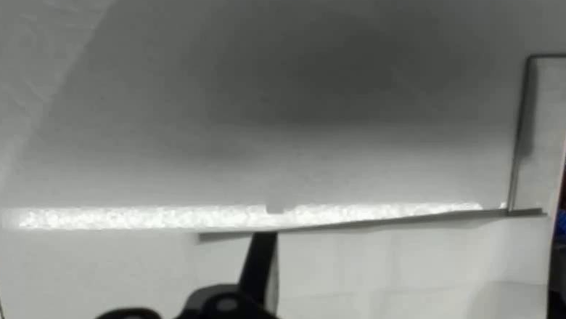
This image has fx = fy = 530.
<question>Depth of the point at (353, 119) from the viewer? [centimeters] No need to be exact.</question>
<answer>~18cm.</answer>
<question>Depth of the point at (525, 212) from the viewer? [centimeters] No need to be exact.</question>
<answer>~18cm.</answer>
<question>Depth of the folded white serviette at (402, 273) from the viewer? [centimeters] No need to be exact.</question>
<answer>~19cm.</answer>
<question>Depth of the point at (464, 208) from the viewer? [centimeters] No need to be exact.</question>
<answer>~18cm.</answer>
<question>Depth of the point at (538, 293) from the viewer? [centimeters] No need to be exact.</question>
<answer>~19cm.</answer>
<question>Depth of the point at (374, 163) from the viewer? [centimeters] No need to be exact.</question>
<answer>~18cm.</answer>
